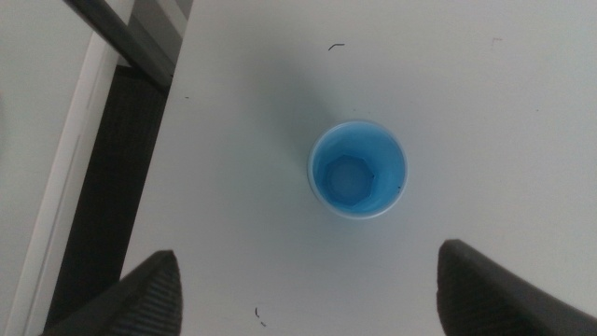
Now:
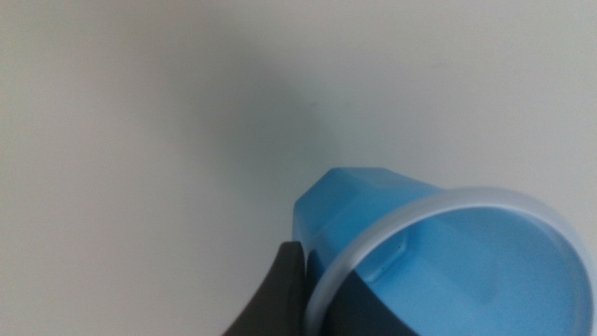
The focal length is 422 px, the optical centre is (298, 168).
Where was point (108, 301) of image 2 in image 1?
[238, 194]
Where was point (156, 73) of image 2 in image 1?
[284, 94]
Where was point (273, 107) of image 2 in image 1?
[333, 116]
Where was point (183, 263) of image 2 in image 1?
[277, 182]
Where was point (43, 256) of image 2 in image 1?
[214, 166]
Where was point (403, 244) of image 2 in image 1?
[386, 180]
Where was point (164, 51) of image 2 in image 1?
[290, 86]
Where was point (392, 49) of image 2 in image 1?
[392, 98]
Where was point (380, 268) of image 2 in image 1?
[373, 187]
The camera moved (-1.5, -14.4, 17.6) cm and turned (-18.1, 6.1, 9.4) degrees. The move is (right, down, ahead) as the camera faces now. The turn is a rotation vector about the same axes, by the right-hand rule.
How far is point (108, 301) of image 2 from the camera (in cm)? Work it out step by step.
Match in image 1: (238, 194)
Lens distortion: small
Corrected for the turn = (238, 194) rotated by (18.1, -6.1, -9.4) degrees = (183, 72)
Shift in y = 72 - 301 = -229 px
Pixels from centre = 72 - 168 = -96 px
Depth = (focal length * move down - pixels from centre * move ahead) / shift = (422 * (-14.4) - (-96) * 17.6) / (-229) = (-6076.8 - (-1689.6)) / (-229) = -4387.2 / (-229) = 19.2 cm
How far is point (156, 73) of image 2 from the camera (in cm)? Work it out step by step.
Match in image 1: (284, 94)
Lens distortion: small
Corrected for the turn = (284, 94) rotated by (18.1, -6.1, -9.4) degrees = (209, -50)
Shift in y = -50 - 73 = -123 px
Pixels from centre = -50 - 168 = -218 px
Depth = (focal length * move down - pixels from centre * move ahead) / shift = (422 * (-14.4) - (-218) * 17.6) / (-123) = (-6076.8 - (-3836.8)) / (-123) = -2240 / (-123) = 18.2 cm
